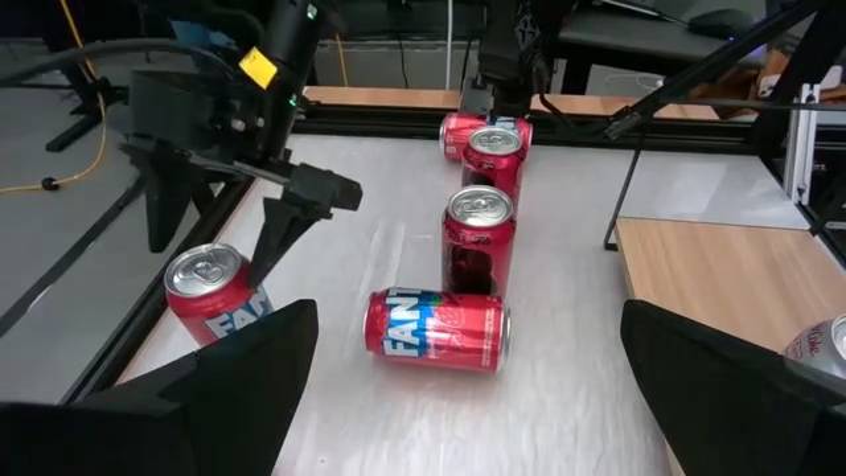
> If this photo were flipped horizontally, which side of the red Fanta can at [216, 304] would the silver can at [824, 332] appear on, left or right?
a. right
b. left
b.
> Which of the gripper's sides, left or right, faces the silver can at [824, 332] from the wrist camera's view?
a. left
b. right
b.
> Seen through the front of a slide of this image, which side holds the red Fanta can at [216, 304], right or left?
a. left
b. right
a.
